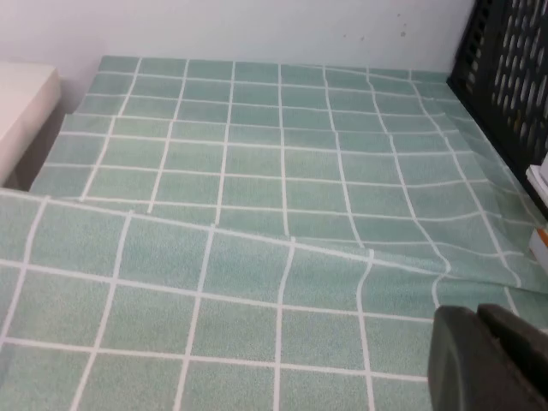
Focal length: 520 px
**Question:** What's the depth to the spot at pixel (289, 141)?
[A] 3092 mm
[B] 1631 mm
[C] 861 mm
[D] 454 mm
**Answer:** D

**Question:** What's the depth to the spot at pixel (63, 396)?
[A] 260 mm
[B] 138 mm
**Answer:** A

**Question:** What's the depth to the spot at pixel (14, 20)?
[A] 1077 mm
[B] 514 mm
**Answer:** B

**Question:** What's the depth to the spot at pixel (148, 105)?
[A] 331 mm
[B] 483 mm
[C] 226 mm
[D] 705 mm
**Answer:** B

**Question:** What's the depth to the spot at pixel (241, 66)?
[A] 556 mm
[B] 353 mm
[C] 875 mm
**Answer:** A

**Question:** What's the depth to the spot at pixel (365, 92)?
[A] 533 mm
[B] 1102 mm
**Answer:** A

